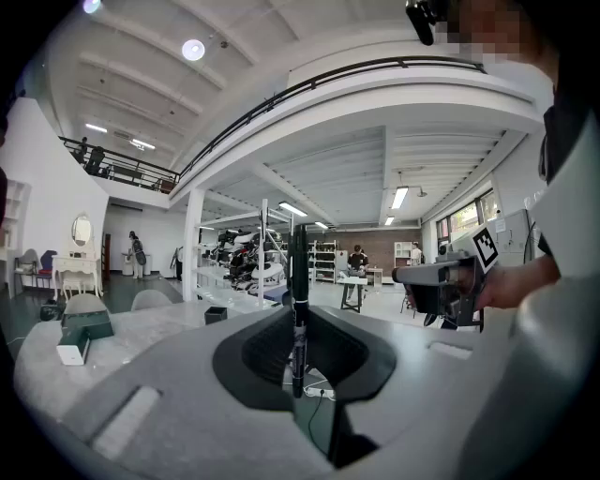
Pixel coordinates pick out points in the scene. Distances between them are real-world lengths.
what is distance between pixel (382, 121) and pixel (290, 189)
2.31 metres
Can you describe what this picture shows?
A fisheye view from a gripper shows a large white room with a mezzanine, shelves, tables and several people, with a hand holding a dark device with a black-and-white square tag at the right.
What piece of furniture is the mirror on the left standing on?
The mirror is on a white dressing table.
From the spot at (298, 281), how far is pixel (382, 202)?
3.96 metres
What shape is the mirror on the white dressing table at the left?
The mirror is oval.
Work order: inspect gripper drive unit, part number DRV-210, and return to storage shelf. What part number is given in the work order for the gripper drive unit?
The part number is DRV-210.
